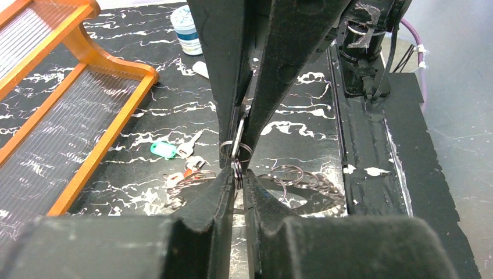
<question>Test item: indicate whether the green key @ <163, 149> is located left or right of the gripper.</question>
<answer>Left.</answer>
<question>How far to go forward till I'm level with the green key @ <163, 149> (inches)?</question>
<answer>About 6.4 inches.</answer>
